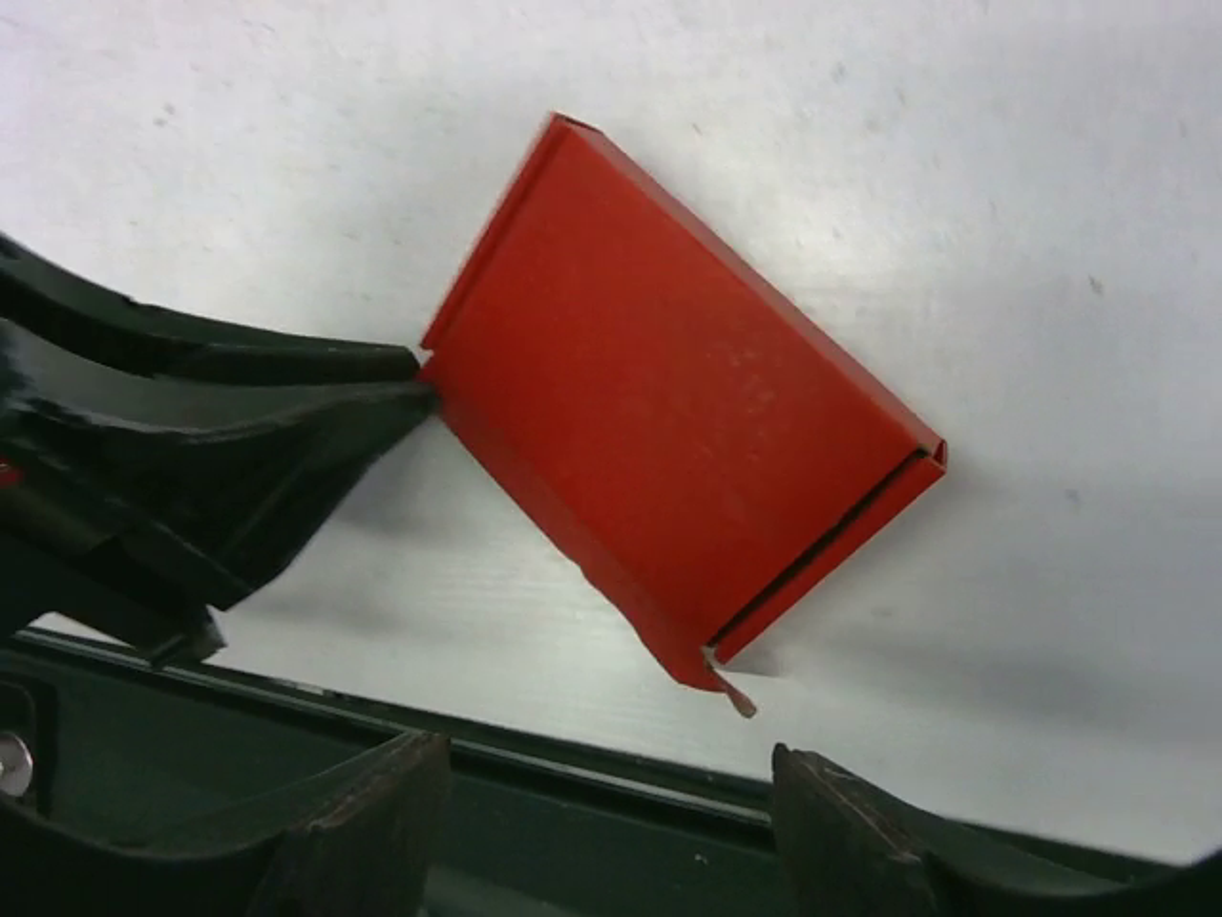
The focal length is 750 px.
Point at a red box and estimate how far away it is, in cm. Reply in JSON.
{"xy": [690, 438], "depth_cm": 20.1}
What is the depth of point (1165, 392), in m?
0.179
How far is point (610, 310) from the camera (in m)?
0.206
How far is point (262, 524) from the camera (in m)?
0.208
